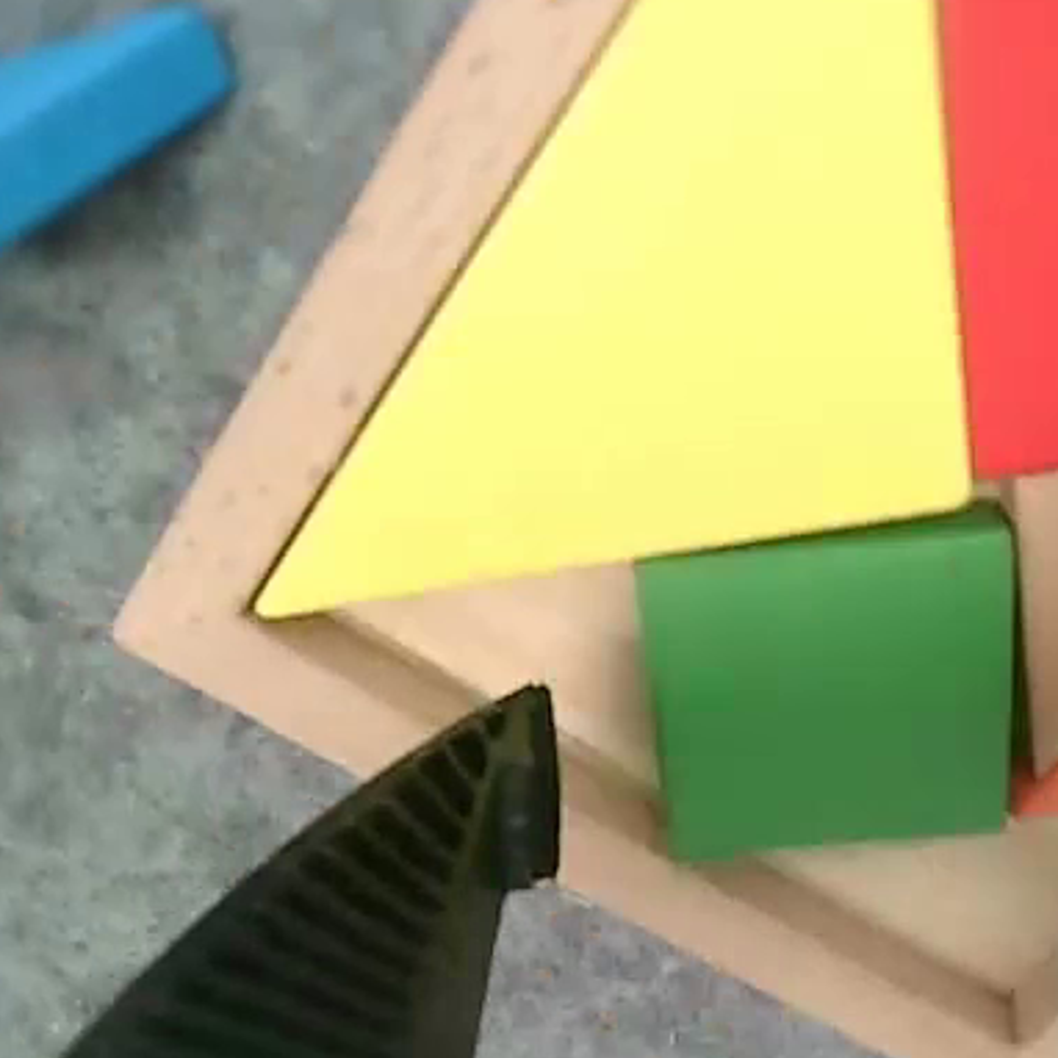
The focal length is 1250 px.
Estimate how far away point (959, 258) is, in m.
0.122
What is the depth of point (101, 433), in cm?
13.8
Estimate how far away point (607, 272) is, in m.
0.124
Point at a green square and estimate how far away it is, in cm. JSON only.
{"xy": [832, 671], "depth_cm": 14.1}
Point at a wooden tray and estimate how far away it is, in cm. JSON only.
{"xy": [962, 956], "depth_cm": 16.7}
